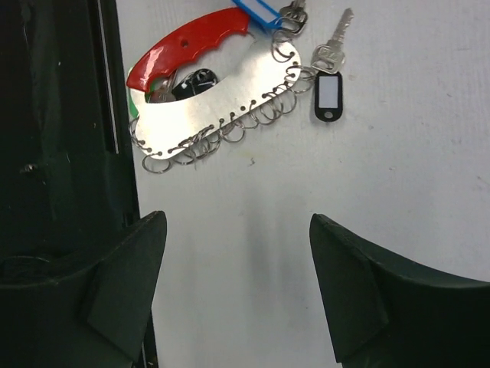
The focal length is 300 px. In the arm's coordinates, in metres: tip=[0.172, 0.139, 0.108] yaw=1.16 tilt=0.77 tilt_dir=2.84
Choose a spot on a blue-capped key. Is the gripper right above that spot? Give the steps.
Blue-capped key: at (262, 13)
Where the gripper would land: (252, 190)
Error right in the picture ≈ 0.008 m
Error up in the picture ≈ 0.143 m
Picture right, in the arm's axes = (cos(yaw), sin(yaw)) = (cos(1.16), sin(1.16)) = (0.399, 0.917)
Picture up, in the arm's axes = (-sin(yaw), cos(yaw)) = (-0.917, 0.399)
Move = error right * picture right + error up * picture up = 0.008 * (0.399, 0.917) + 0.143 * (-0.917, 0.399) = (-0.128, 0.064) m
Target = tip + move = (0.172, 0.139) + (-0.128, 0.064) = (0.044, 0.203) m
Length of the move = sqrt((-0.128)^2 + 0.064^2) = 0.143 m
Lined up (within 0.02 m)? 0.143 >= 0.02, so no
